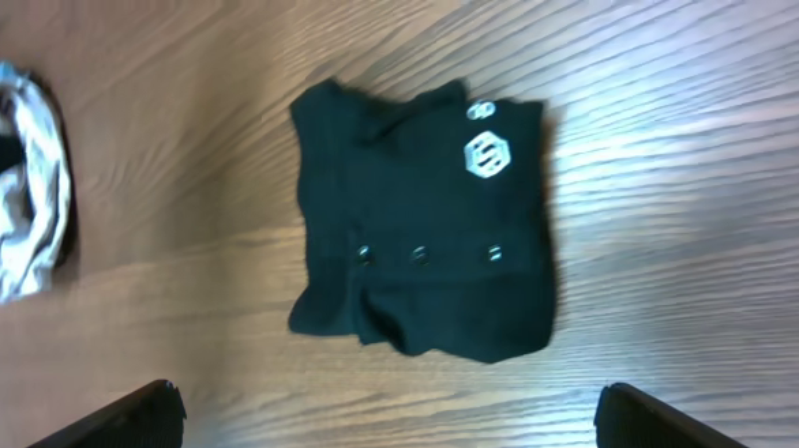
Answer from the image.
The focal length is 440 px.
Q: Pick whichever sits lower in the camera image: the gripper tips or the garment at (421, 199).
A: The gripper tips are lower in the camera image.
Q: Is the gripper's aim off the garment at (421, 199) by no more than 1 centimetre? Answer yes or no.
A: no
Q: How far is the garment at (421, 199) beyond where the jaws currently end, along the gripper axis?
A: About 17.4 centimetres, forward only.
